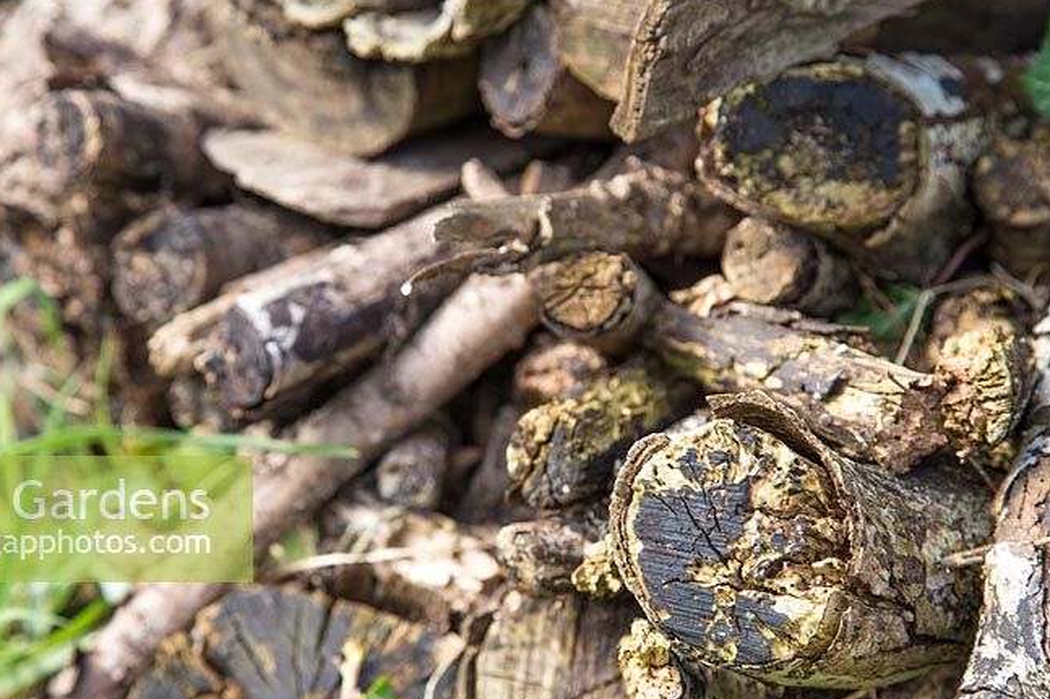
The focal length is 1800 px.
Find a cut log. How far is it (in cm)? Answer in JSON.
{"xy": [796, 550], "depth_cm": 56.0}
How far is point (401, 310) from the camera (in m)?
0.76
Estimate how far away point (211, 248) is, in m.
0.81
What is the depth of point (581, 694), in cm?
67.3
